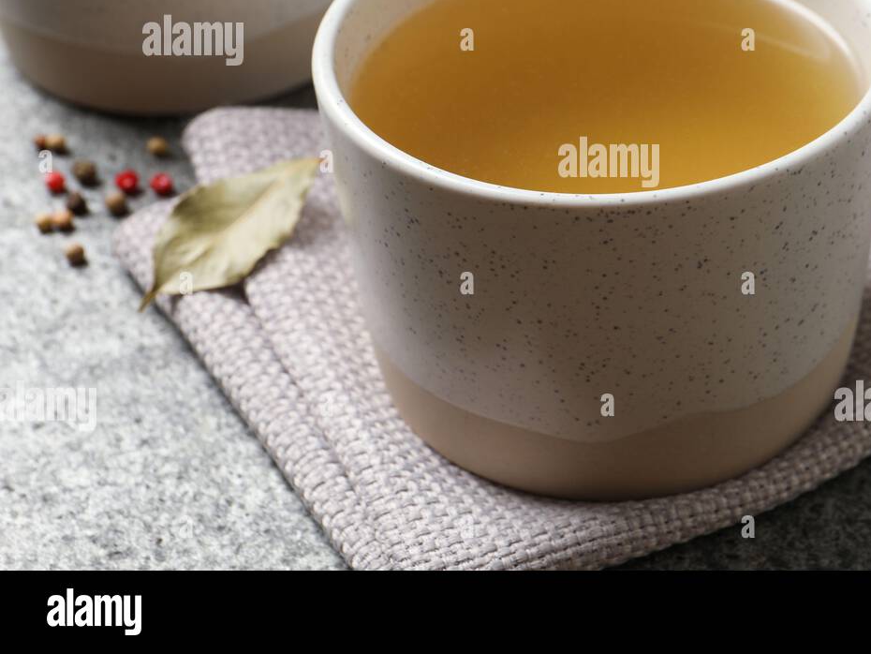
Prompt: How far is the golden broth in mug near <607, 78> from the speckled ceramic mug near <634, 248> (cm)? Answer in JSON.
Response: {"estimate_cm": 6.6}

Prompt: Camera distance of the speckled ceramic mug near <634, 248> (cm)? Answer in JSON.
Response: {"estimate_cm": 35.9}

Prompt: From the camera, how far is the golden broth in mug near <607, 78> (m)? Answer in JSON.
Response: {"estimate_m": 0.418}

